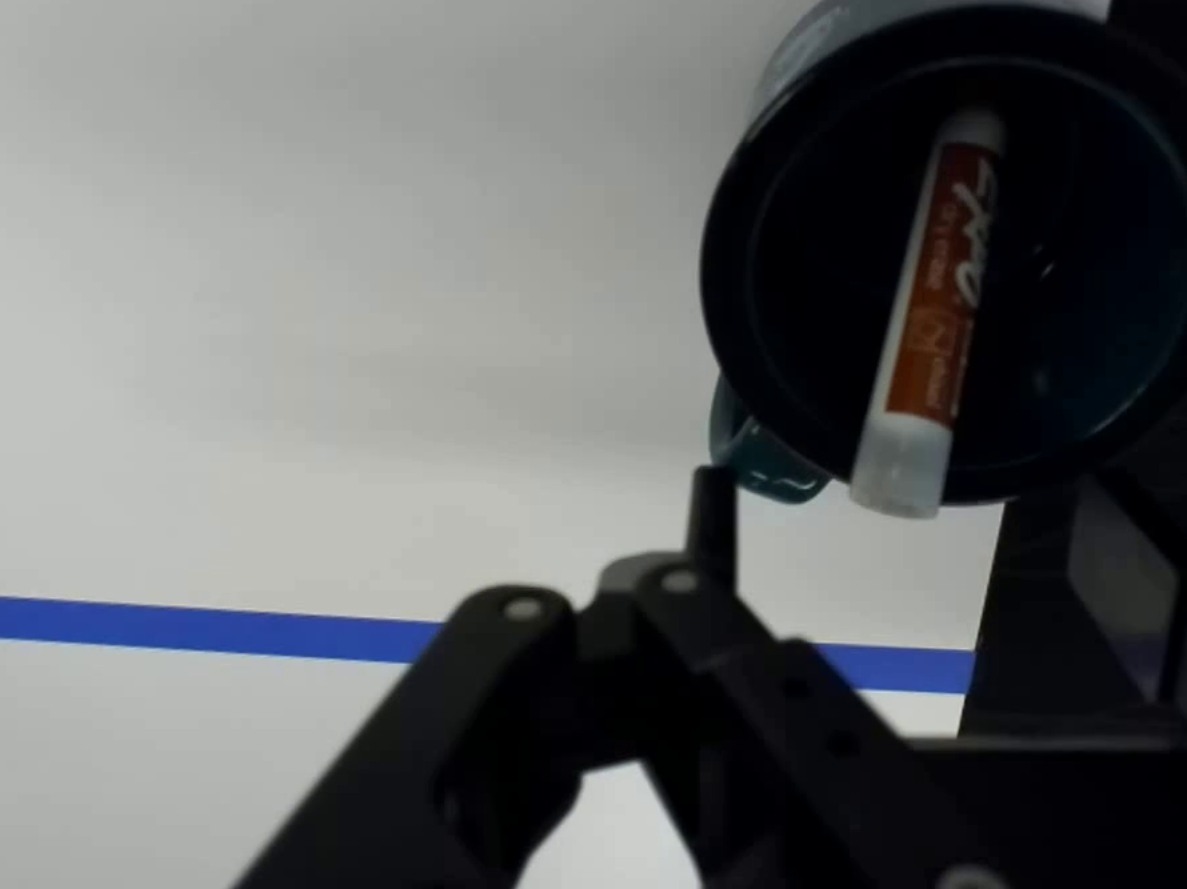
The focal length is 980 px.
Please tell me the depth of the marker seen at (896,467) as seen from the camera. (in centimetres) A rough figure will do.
20 cm
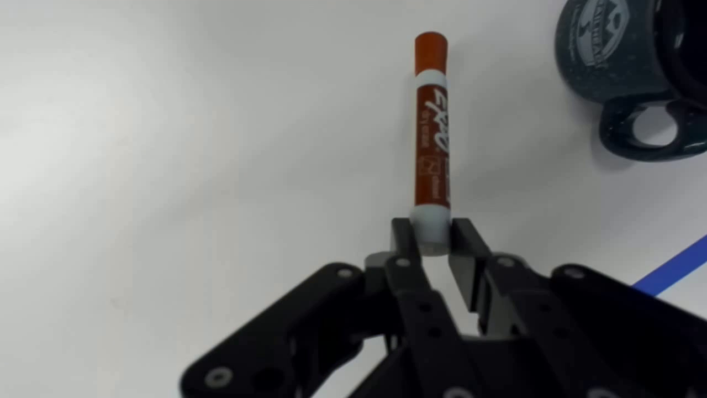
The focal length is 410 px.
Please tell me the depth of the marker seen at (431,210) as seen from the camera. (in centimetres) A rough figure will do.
17 cm
